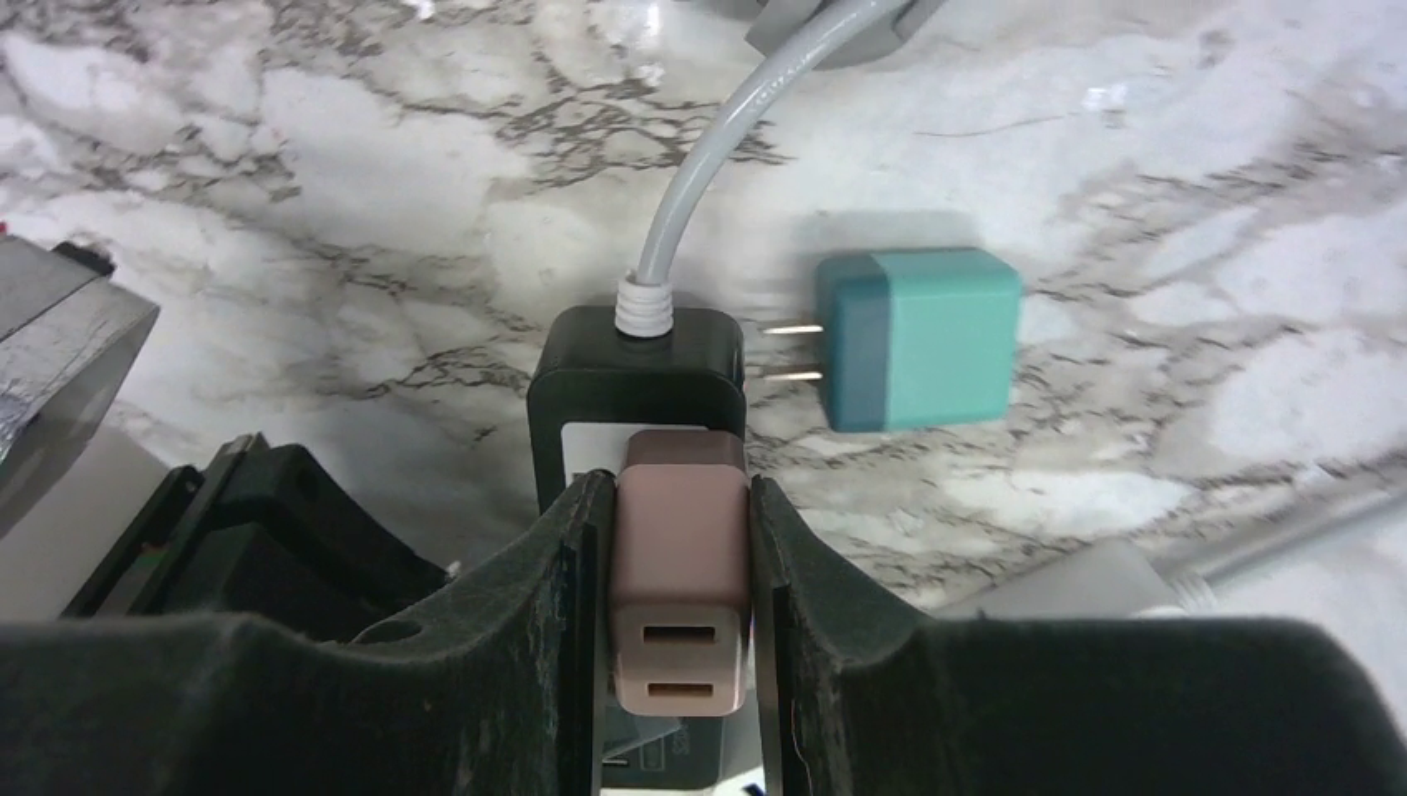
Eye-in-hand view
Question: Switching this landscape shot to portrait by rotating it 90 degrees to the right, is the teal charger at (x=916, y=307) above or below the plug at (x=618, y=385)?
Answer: Below

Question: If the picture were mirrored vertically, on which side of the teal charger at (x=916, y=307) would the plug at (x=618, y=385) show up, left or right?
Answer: Left

